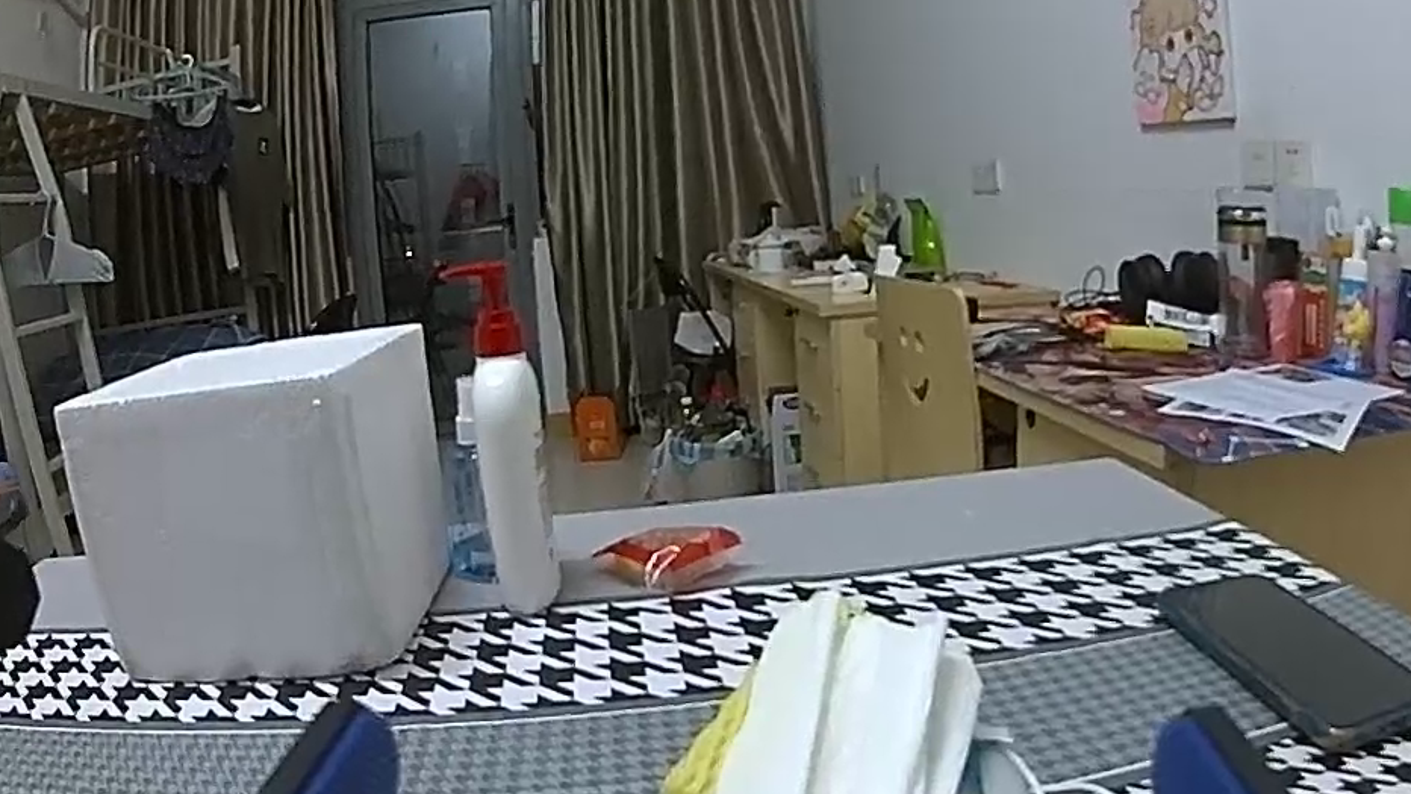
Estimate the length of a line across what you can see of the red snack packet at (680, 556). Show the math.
Physical span: about 8.0 cm
Edges: (607, 563), (735, 552)
Span in pixels = sqrt((735 - 607)^2 + (563 - 552)^2) = 128 px
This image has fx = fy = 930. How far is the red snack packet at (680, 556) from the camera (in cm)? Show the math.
Depth = focal length * physical span / span in pixels = 930 * 8.0 / 128 = 58.1 cm
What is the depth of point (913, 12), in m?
2.714
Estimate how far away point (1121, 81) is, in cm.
170.1
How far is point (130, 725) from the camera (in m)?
0.383
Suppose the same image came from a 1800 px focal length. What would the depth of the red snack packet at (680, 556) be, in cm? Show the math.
Depth = focal length * physical span / span in pixels = 1800 * 8.0 / 128 = 112.5 cm
